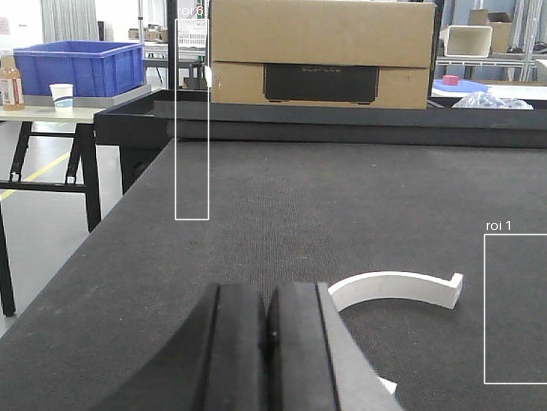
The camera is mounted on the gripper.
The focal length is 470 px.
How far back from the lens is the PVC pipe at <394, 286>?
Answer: Approx. 0.431 meters
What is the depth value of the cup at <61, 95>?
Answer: Approx. 1.393 meters
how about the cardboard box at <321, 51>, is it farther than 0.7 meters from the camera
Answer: Yes
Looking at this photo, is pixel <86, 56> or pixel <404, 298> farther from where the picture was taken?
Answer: Pixel <86, 56>
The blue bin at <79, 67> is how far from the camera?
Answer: Approx. 1.463 meters
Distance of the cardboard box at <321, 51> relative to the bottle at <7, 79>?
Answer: Approx. 0.997 meters
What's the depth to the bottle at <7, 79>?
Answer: Approx. 1.381 meters
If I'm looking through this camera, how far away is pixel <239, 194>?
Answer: Approx. 0.680 meters
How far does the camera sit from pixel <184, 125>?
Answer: Approx. 0.963 meters
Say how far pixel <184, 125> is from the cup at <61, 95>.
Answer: Approx. 0.647 meters
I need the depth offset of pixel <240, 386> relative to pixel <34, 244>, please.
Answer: Approx. -1.985 meters
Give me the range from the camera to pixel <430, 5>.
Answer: Approx. 0.947 meters
